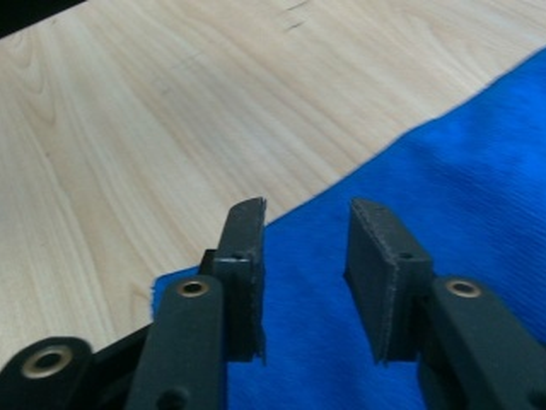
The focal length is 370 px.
Query: Distance from pixel 261,24 to pixel 239,76, in meters? Leave out the unit.
Result: 0.06
Query: Distance from camera to pixel 261,24: does it exceed 0.1 meters? Yes or no?
Result: Yes
Query: From the camera, how far is pixel 512,96, in meters? Leave out the unit.
Result: 0.19
Query: How do pixel 92,373 and pixel 476,142 compare, which is closer to the camera?
Result: pixel 92,373
Query: What is the depth value of pixel 40,77, in meters? Leave out the unit.
Result: 0.27
Query: How far off is pixel 17,274 from whoever took this picture, in meters? Leave out the unit.
Result: 0.18
Query: I want to know how far pixel 476,142 is from pixel 40,77. (Unit: meters) Leave out the unit.
Result: 0.29
